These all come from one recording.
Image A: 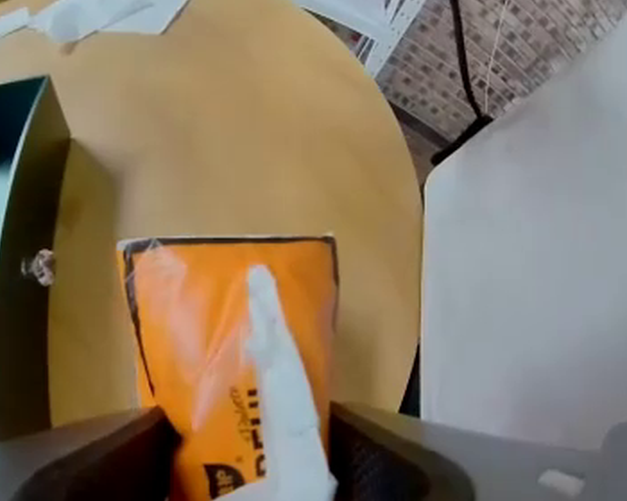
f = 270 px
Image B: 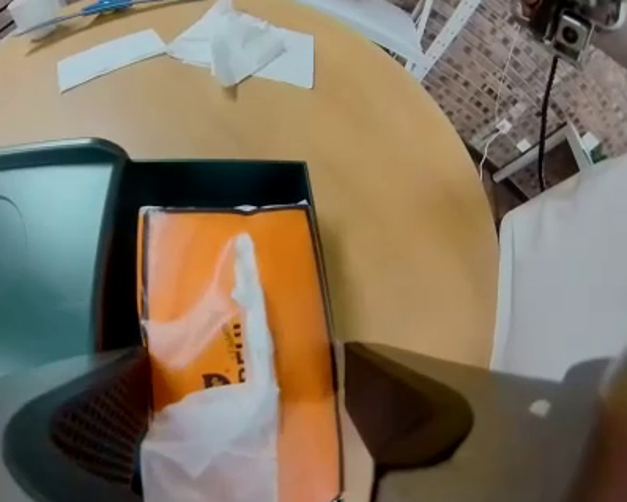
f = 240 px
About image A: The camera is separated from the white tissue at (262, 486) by 53 mm.
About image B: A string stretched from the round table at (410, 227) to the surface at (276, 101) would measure 230 mm.
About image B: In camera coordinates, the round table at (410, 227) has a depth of 295 mm.
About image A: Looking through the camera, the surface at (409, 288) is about 253 mm away.
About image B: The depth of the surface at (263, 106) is 262 mm.
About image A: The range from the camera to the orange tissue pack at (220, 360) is 63 mm.
